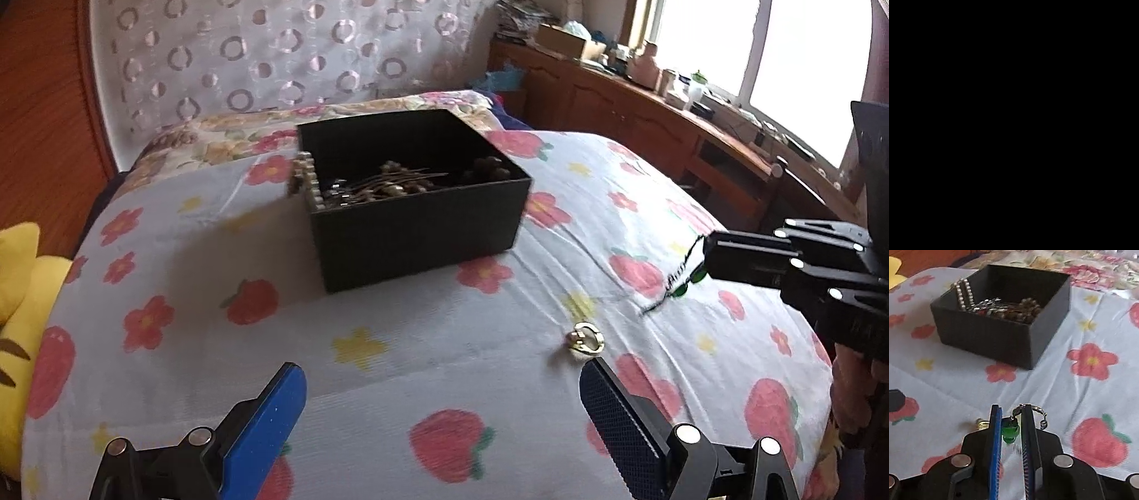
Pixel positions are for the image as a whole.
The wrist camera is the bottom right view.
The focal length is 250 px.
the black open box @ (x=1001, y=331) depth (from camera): 23.4 cm.
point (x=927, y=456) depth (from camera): 19.3 cm.
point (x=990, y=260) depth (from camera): 113.4 cm.
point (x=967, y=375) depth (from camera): 25.8 cm.
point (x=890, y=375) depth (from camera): 26.6 cm.
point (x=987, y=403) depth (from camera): 23.0 cm.
